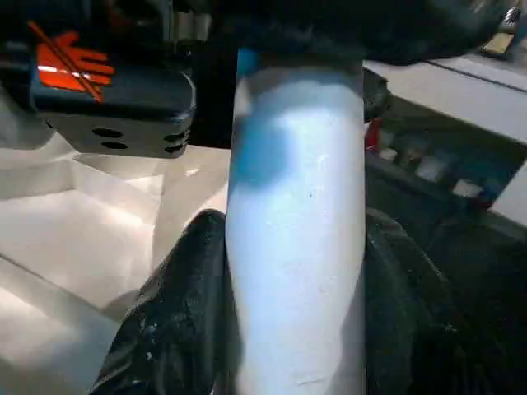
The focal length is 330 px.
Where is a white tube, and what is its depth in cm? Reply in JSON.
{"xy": [295, 210], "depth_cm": 8.4}
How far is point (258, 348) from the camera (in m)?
0.079
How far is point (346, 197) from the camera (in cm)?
8.8
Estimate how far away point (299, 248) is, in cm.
8.2
